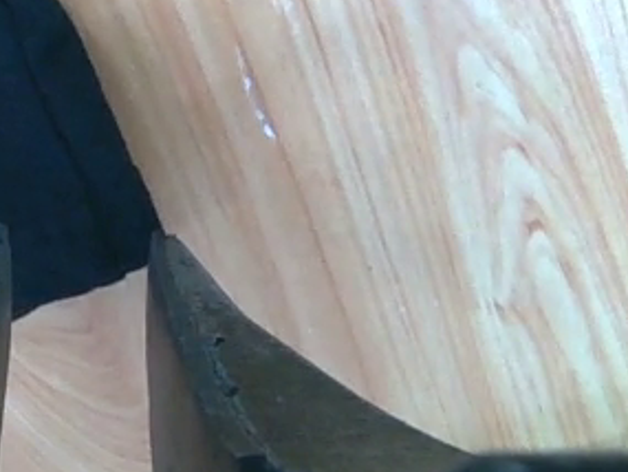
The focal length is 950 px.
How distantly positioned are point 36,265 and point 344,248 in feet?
0.195

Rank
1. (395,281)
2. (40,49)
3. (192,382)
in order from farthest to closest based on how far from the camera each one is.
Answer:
(395,281) > (40,49) > (192,382)

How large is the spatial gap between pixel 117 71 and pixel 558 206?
81mm

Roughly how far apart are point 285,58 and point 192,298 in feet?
0.219

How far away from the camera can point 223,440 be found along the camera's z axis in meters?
0.077

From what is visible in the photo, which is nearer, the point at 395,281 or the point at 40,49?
the point at 40,49

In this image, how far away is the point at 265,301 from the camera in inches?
7.56

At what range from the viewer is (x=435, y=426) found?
0.203 meters

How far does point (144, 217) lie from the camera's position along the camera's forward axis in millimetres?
181

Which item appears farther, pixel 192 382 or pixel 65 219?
pixel 65 219

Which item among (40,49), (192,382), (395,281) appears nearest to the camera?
(192,382)

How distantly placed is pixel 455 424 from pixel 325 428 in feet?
0.410

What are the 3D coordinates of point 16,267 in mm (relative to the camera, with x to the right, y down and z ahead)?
(-59, 7, 183)

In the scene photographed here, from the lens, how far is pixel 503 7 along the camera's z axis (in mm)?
163

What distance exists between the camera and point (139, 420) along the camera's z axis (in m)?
0.208

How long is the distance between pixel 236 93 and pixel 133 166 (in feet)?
0.079

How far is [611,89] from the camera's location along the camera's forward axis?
169 millimetres

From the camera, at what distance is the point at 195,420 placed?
87 millimetres

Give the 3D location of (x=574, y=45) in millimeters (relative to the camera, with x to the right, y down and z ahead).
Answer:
(41, -31, 166)

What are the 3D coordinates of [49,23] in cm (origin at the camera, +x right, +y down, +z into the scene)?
(-4.7, -3.8, 16.3)

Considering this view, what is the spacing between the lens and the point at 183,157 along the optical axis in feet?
0.584

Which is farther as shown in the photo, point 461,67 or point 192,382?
point 461,67
